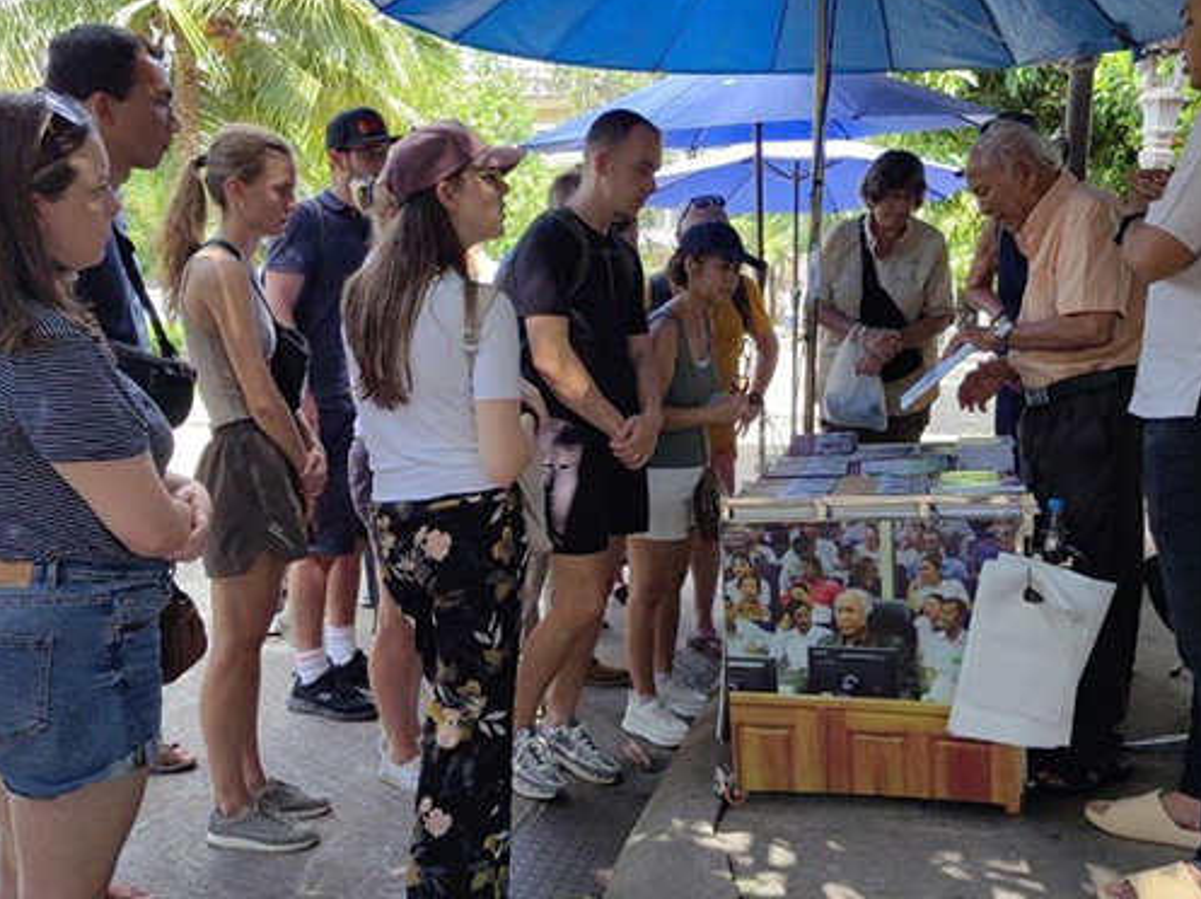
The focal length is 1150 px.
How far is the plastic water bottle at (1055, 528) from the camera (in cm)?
296.7
